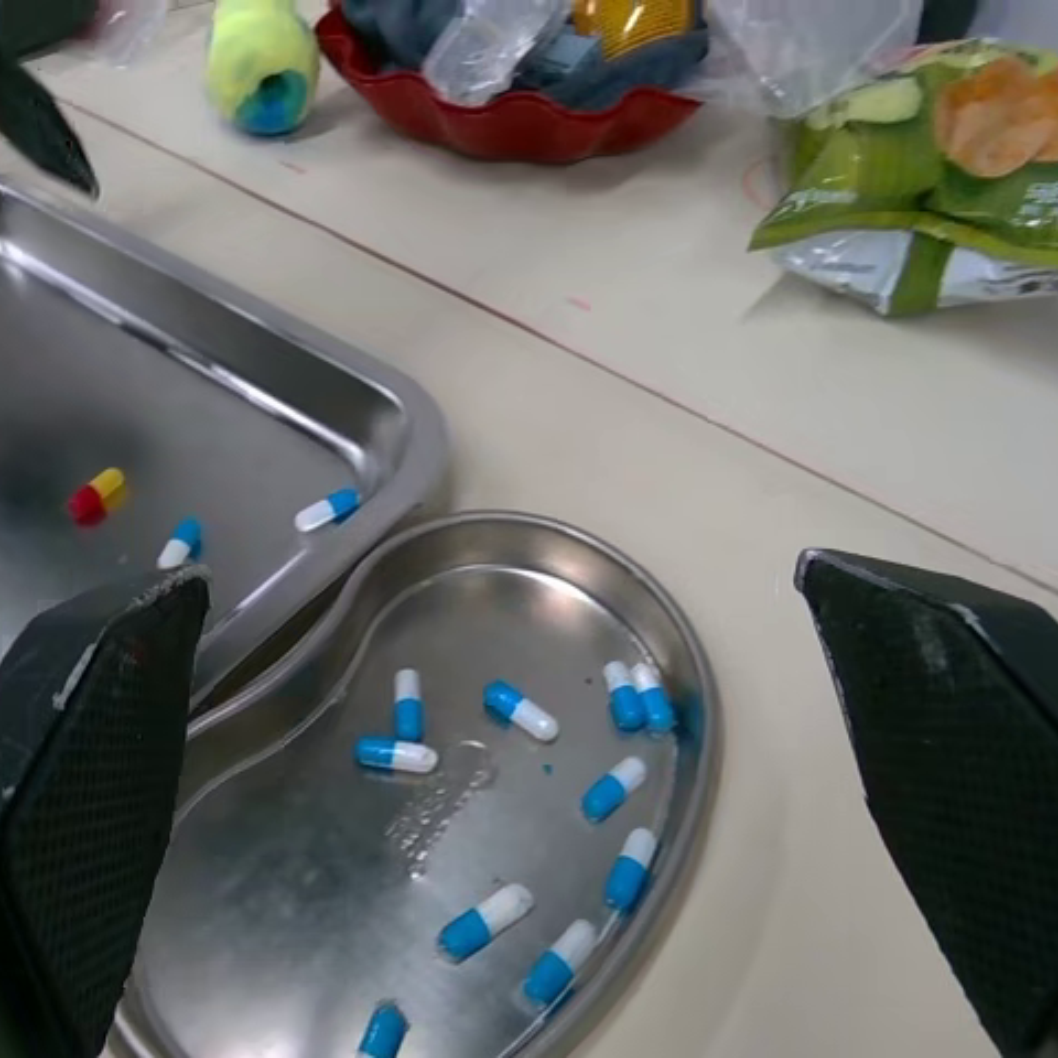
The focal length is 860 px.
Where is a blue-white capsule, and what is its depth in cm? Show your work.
Position in the image: (609, 792)
Edges: (584, 814), (643, 763)
Apparent size = sqrt((643 - 584)^2 + (814 - 763)^2) = 78 px
Real size: about 2.1 cm
Depth = focal length * real size / apparent size = 860 * 2.1 / 78 = 23.2 cm
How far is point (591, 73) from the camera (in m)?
0.424
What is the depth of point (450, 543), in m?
0.268
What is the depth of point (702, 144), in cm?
49.1
